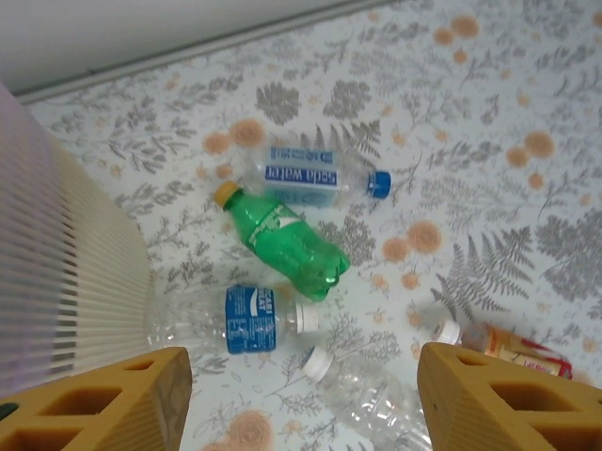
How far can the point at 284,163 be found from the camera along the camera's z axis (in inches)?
15.38

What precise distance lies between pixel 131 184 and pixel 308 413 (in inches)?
12.72

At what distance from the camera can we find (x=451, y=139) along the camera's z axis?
0.48 meters

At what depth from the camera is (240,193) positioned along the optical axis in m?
0.40

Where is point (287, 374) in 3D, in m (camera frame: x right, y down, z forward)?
(-0.010, 0.158, 0.392)

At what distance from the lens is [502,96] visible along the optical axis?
0.51m

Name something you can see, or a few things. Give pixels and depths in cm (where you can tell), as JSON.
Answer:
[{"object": "green bottle", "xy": [287, 242], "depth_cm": 37.2}, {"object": "blue-capped bottle", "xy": [311, 175], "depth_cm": 39.0}, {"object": "bare clear bottle", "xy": [363, 389]}, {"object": "orange bottle", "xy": [513, 342], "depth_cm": 36.5}]

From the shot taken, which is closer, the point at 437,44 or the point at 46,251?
the point at 46,251

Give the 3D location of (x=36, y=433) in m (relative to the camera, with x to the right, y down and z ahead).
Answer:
(-0.042, 0.033, 0.059)

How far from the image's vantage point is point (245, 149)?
455mm

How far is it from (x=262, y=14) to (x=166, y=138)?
239mm

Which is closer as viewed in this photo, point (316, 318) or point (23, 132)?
point (23, 132)

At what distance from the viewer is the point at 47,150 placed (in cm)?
20.6

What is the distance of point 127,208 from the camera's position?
42.4 cm

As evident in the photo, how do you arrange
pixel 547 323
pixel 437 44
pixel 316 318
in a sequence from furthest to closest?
pixel 437 44
pixel 547 323
pixel 316 318

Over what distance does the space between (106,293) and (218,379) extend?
0.597 feet

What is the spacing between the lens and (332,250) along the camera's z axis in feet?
1.24

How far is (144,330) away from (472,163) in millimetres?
431
